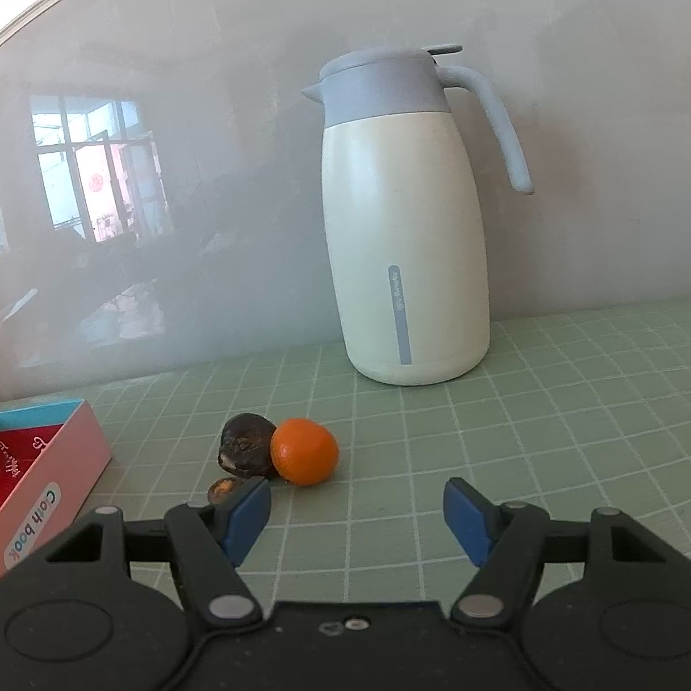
1. If the gripper were lined up over the dark wrinkled fruit near (246, 434) but meant to reach the tall cream jug near (400, 196), which way should it shift in the image, right or left?
[A] left
[B] right
B
2. After rotating the photo 90 degrees clockwise, is the tall cream jug near (400, 196) higher or lower than the dark wrinkled fruit near (246, 434)?
[A] lower
[B] higher
A
3. Tearing strips off a print of this image starting at its top, which of the tall cream jug near (400, 196) or the orange fruit near (302, 447) is torn away first?
[A] the orange fruit
[B] the tall cream jug
B
